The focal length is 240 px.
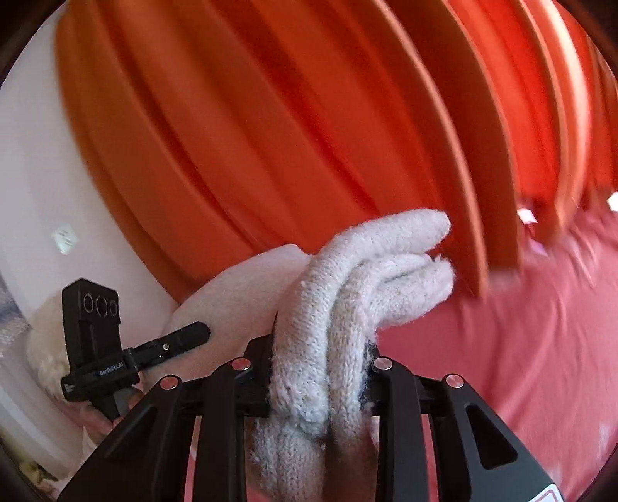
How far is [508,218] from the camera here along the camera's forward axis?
13.15 inches

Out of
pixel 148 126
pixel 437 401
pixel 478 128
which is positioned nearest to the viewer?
pixel 437 401

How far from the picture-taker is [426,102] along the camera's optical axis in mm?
282

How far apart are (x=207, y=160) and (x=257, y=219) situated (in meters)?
0.179

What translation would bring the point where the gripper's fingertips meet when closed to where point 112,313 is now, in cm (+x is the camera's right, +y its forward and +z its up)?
(-18.1, 2.7, -1.6)

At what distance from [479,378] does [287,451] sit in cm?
37.8

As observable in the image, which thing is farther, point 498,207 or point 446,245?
point 446,245

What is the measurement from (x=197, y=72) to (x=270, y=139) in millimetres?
216

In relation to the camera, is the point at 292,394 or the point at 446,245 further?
the point at 446,245

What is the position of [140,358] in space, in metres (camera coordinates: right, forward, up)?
(-0.132, 0.138, -0.080)

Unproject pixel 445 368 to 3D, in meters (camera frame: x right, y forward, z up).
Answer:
(0.236, 0.327, -0.194)

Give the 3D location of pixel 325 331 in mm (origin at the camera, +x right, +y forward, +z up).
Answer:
(6, 82, -27)

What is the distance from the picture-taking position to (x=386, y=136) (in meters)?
0.379

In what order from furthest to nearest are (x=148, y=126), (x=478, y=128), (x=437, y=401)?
(x=148, y=126)
(x=478, y=128)
(x=437, y=401)

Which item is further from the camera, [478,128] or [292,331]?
[478,128]

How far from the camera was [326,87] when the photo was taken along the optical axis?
1.126 ft

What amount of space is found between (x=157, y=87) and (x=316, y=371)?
56.0cm

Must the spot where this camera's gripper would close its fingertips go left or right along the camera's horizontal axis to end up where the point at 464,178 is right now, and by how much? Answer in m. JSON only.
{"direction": "right", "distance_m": 0.260}

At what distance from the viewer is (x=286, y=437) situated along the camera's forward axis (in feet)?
0.224

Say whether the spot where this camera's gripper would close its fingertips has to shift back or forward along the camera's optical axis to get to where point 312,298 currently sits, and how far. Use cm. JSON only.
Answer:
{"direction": "back", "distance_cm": 4.2}

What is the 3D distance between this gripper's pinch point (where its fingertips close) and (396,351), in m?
0.355

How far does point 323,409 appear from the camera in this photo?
0.232 feet

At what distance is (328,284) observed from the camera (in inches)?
3.57

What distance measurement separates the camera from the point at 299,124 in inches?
15.76

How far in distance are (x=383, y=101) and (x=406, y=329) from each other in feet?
1.426

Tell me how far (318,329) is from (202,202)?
1.729 feet

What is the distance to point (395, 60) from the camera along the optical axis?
0.263 m
